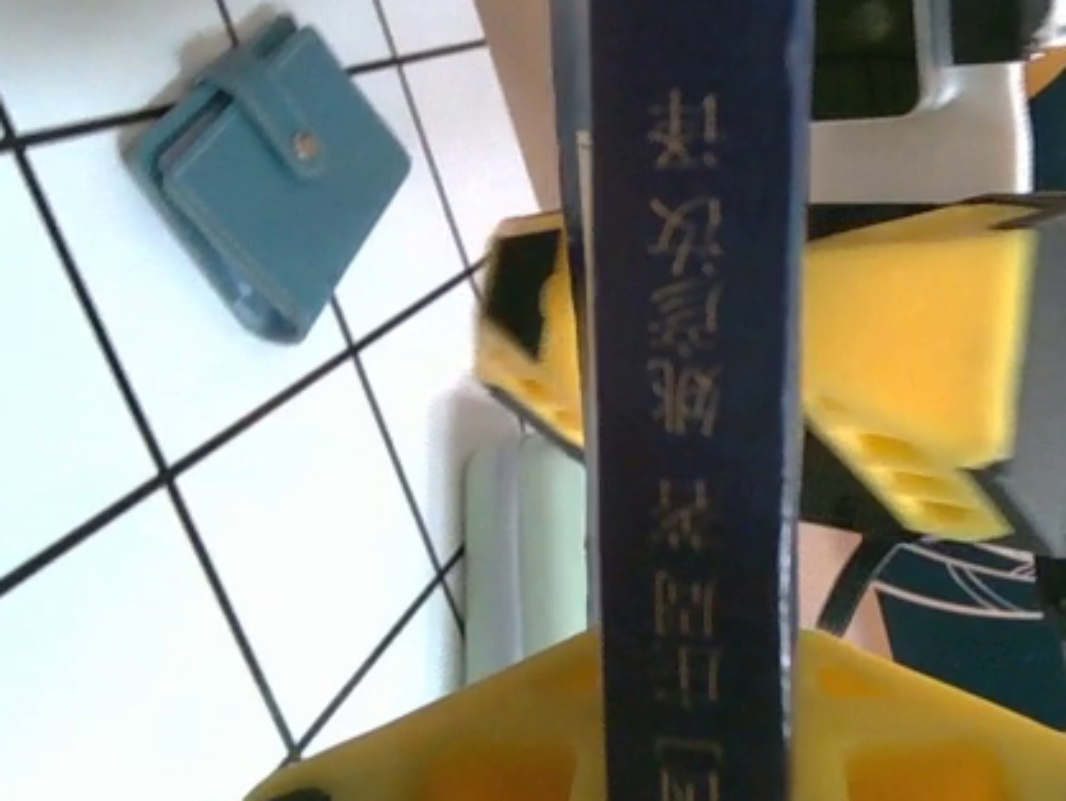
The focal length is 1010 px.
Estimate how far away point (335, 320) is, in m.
0.378
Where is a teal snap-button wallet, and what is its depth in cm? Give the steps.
Pixel: (269, 195)
Edge pixels: (198, 69), (348, 269)
Size in pixels = sqrt((348 - 198)**2 + (269 - 69)**2) = 250 px
Physical size ~ 8.1 cm
Distance = focal length * physical size / size in pixels = 1010 * 8.1 / 250 = 32.7 cm
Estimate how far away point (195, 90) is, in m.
0.325
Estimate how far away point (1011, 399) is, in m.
0.142
